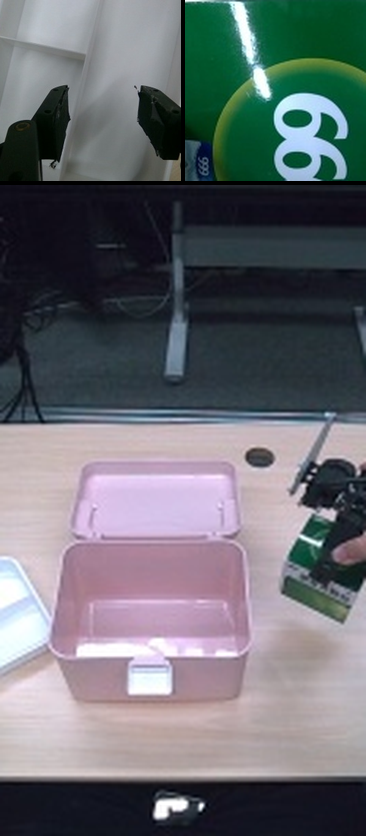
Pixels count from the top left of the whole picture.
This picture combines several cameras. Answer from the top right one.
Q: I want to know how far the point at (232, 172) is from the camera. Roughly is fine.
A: Roughly 0.09 meters
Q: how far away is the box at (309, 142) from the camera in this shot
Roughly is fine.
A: Roughly 0.09 meters
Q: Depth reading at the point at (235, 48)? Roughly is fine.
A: Roughly 0.08 meters
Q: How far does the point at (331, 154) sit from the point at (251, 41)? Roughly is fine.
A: Roughly 0.04 meters
